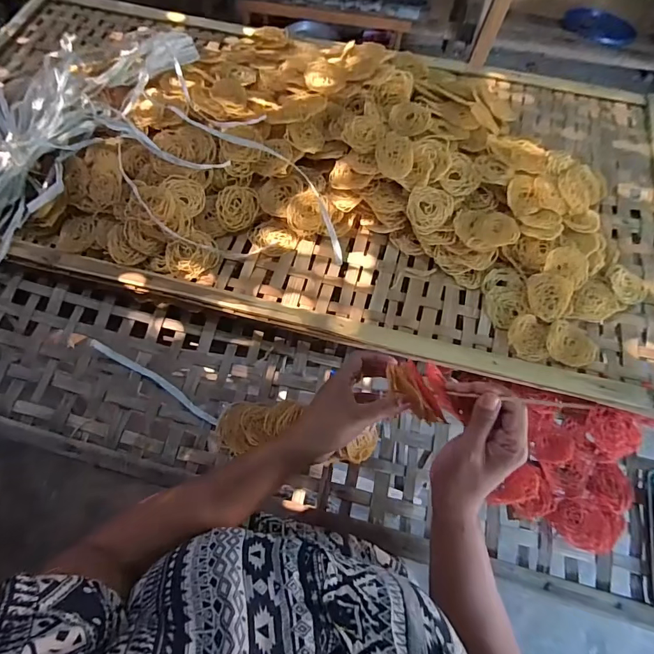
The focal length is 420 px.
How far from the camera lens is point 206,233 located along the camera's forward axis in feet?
1.999

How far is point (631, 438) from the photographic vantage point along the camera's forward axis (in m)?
0.566

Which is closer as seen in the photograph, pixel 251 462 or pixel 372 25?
pixel 251 462

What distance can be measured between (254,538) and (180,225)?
0.435 metres

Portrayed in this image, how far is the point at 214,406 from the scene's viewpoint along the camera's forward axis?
1.792 feet

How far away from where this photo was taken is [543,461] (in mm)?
552

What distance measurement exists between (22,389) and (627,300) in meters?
0.836

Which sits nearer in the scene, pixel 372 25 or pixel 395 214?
pixel 395 214

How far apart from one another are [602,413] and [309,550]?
0.448 m

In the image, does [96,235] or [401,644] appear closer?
[401,644]

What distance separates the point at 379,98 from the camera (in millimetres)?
696

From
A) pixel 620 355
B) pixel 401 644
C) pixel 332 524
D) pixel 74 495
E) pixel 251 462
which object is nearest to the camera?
pixel 401 644

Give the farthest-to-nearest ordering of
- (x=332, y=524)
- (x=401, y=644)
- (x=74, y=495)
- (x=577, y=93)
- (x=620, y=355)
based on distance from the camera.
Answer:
(x=74, y=495)
(x=577, y=93)
(x=620, y=355)
(x=332, y=524)
(x=401, y=644)

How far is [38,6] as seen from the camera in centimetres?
82.4

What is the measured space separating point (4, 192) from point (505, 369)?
741mm

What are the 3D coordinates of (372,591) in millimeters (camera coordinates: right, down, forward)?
(34, 207, 320)

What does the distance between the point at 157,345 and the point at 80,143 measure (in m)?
0.334

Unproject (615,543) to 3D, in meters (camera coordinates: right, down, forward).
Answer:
(0.341, 0.262, 0.523)

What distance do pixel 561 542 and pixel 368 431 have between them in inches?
10.12

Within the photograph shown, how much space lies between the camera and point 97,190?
0.591m

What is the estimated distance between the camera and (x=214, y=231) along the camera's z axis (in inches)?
24.29

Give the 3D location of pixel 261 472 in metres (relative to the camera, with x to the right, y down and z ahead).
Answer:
(-0.065, 0.142, 0.393)

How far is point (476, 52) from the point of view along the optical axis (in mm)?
1828
